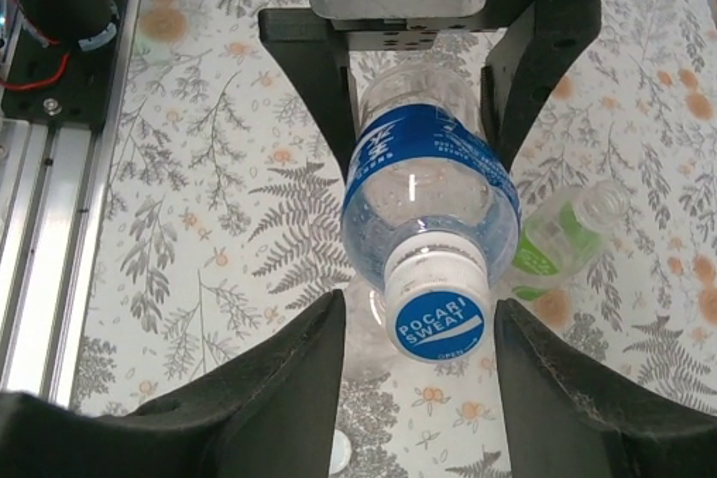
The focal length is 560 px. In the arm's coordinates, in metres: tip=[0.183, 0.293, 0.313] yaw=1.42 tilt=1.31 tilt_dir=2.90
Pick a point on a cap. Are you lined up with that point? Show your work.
Cap: at (434, 319)
Spot straight below the gripper: (419, 310)
Gap right in the picture ≈ 0.004 m
Gap up in the picture ≈ -0.002 m
Picture right, in the arm's axes = (cos(yaw), sin(yaw)) = (cos(1.42), sin(1.42)) = (0.150, 0.989)
Picture up, in the arm's axes = (-sin(yaw), cos(yaw)) = (-0.989, 0.150)
Move = gap right * picture right + gap up * picture up = 0.004 * (0.150, 0.989) + (-0.002) * (-0.989, 0.150) = (0.003, 0.004) m
Goal = tip + move = (0.183, 0.293) + (0.003, 0.004) = (0.186, 0.297) m
Length of the move = sqrt(0.003^2 + 0.004^2) = 0.005 m
Lined up (within 0.02 m)? 0.005 < 0.02, so yes
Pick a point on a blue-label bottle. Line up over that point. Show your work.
Blue-label bottle: at (425, 185)
Spot straight below the gripper: (419, 310)
Gap right in the picture ≈ 0.005 m
Gap up in the picture ≈ 0.043 m
Picture right, in the arm's axes = (cos(yaw), sin(yaw)) = (cos(1.42), sin(1.42)) = (0.150, 0.989)
Picture up, in the arm's axes = (-sin(yaw), cos(yaw)) = (-0.989, 0.150)
Move = gap right * picture right + gap up * picture up = 0.005 * (0.150, 0.989) + 0.043 * (-0.989, 0.150) = (-0.042, 0.011) m
Goal = tip + move = (0.183, 0.293) + (-0.042, 0.011) = (0.141, 0.304) m
Length of the move = sqrt((-0.042)^2 + 0.011^2) = 0.043 m
Lined up already (within 0.02 m)? 0.043 >= 0.02, so no
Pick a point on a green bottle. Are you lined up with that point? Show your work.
Green bottle: at (565, 239)
Spot straight below the gripper: (419, 310)
Gap right in the picture ≈ 0.169 m
Gap up in the picture ≈ 0.122 m
Picture right, in the arm's axes = (cos(yaw), sin(yaw)) = (cos(1.42), sin(1.42)) = (0.150, 0.989)
Picture up, in the arm's axes = (-sin(yaw), cos(yaw)) = (-0.989, 0.150)
Move = gap right * picture right + gap up * picture up = 0.169 * (0.150, 0.989) + 0.122 * (-0.989, 0.150) = (-0.095, 0.185) m
Goal = tip + move = (0.183, 0.293) + (-0.095, 0.185) = (0.088, 0.478) m
Length of the move = sqrt((-0.095)^2 + 0.185^2) = 0.208 m
Lined up (within 0.02 m)? 0.208 >= 0.02, so no
